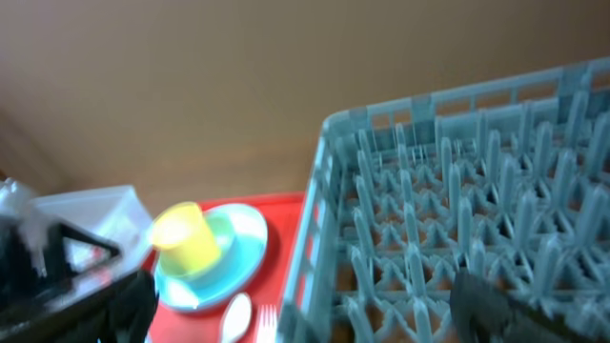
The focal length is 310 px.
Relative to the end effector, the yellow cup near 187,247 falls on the left.
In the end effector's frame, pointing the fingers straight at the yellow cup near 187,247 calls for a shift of 15 centimetres to the left and 18 centimetres down.
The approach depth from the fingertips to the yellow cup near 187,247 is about 25 centimetres.
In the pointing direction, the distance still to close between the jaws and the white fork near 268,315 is 19 centimetres.
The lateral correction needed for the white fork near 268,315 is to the left.
